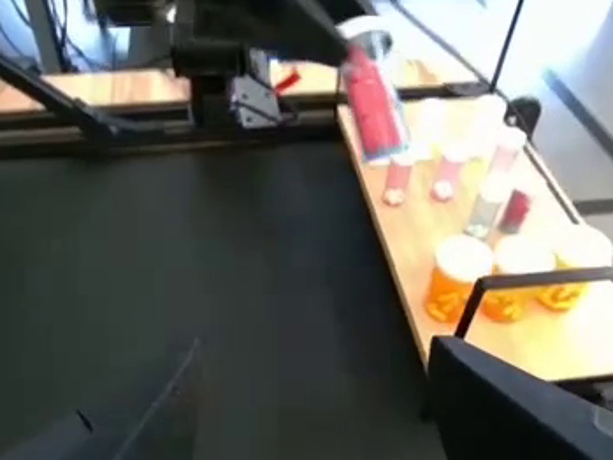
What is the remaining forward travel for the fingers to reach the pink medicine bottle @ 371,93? 17.0 centimeters
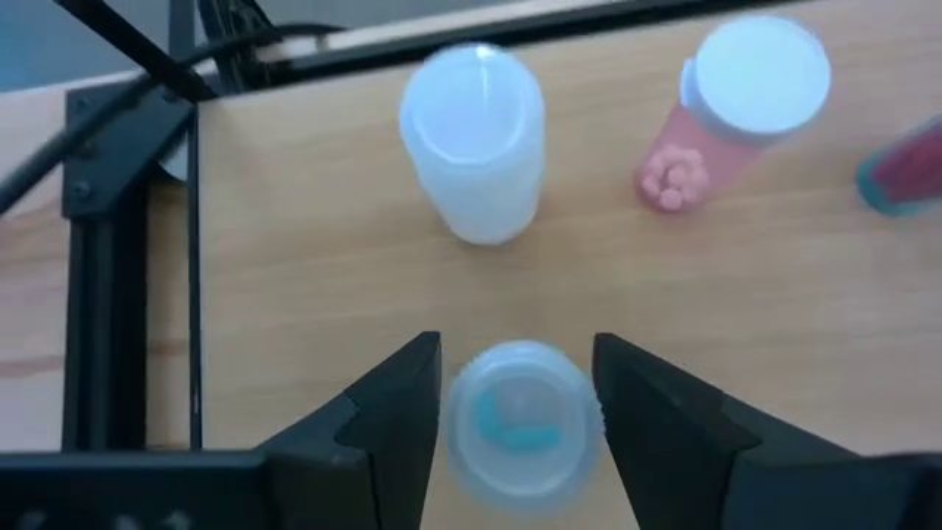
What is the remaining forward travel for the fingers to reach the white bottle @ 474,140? 0.8 centimeters
